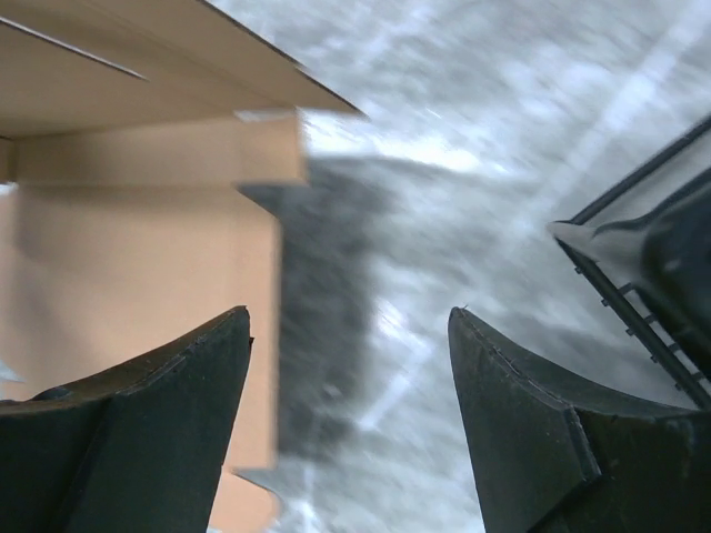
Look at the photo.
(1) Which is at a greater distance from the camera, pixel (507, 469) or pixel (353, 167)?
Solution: pixel (353, 167)
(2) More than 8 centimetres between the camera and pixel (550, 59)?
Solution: Yes.
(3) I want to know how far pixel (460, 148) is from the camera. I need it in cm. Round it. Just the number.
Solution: 20
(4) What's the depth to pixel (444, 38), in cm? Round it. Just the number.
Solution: 20
